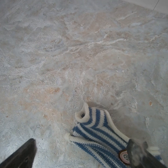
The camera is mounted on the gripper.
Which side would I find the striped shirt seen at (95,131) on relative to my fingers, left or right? right
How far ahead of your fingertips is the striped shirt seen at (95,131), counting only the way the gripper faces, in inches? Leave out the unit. 2.7
